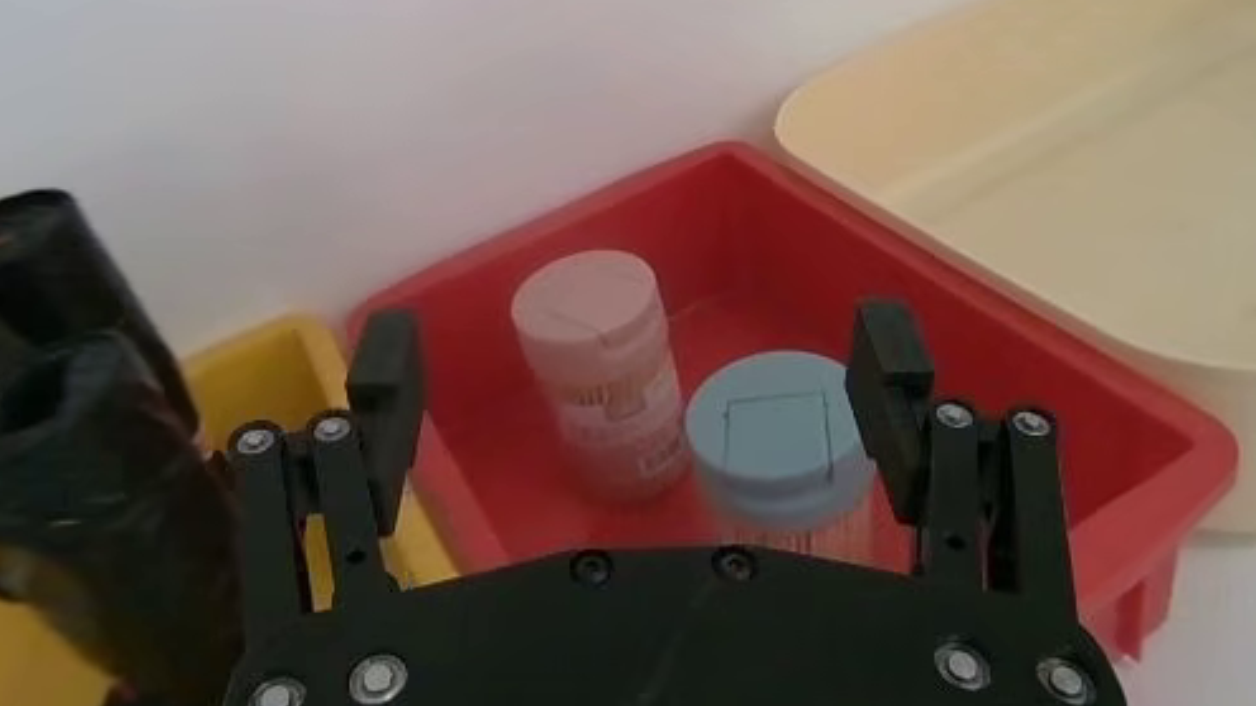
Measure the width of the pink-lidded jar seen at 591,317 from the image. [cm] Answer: 4.4 centimeters
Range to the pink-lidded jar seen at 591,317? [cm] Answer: 32.8 centimeters
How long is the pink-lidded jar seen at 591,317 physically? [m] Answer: 0.091 meters
